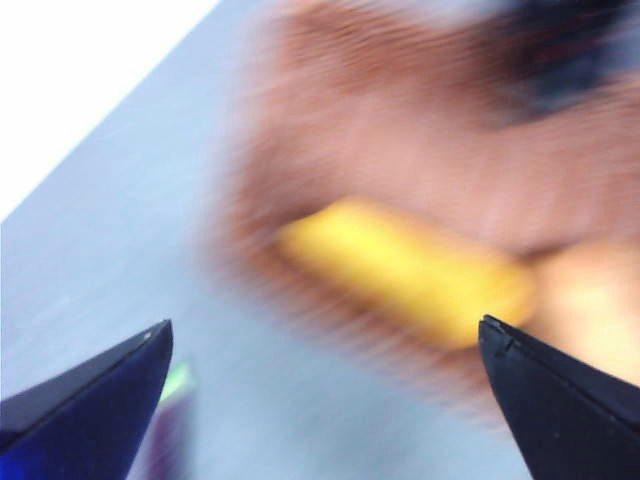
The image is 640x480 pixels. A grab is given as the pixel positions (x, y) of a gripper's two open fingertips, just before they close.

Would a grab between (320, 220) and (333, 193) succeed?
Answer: No

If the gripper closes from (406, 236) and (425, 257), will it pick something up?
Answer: No

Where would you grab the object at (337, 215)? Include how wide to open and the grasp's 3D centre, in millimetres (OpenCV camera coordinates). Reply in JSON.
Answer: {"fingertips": [[382, 252], [401, 213]], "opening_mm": 32, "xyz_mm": [47, -6, 332]}

